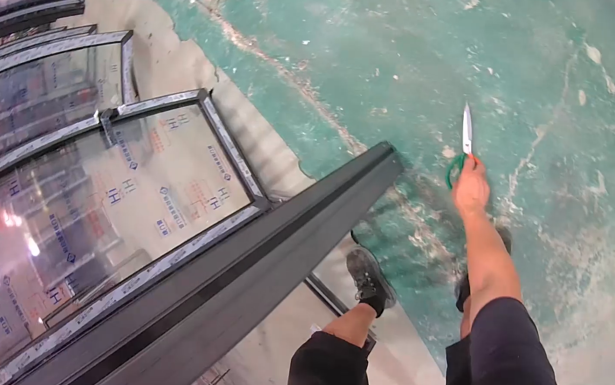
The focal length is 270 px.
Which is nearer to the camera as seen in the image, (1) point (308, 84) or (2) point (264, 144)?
(1) point (308, 84)

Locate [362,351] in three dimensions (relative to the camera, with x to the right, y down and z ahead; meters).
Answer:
(0.137, 0.375, 0.544)

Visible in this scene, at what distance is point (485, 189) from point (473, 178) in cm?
4.9

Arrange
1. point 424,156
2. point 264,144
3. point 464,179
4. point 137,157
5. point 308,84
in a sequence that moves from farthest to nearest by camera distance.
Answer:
point 137,157 > point 264,144 > point 308,84 > point 424,156 > point 464,179

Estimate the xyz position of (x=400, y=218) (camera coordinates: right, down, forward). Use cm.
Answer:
(29.4, 7.8, 80.2)

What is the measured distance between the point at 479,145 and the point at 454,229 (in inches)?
10.28

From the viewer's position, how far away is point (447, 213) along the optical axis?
69.7cm

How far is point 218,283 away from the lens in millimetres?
264

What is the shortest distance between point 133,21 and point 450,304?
2135 millimetres

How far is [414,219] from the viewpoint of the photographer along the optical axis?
30.61 inches

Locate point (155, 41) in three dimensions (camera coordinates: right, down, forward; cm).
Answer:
(-77.8, -81.7, 106.7)

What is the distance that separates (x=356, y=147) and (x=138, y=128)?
1373 mm

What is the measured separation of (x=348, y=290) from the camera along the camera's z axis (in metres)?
0.997

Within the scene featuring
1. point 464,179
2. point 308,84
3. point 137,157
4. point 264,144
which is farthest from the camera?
point 137,157

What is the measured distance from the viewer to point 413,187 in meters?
0.732

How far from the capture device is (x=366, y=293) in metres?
0.845

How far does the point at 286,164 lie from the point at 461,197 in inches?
23.88

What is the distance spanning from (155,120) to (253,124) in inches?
29.72

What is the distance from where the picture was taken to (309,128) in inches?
33.87

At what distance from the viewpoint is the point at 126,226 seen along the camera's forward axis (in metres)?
2.271

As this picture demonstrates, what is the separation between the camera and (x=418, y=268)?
2.680 ft
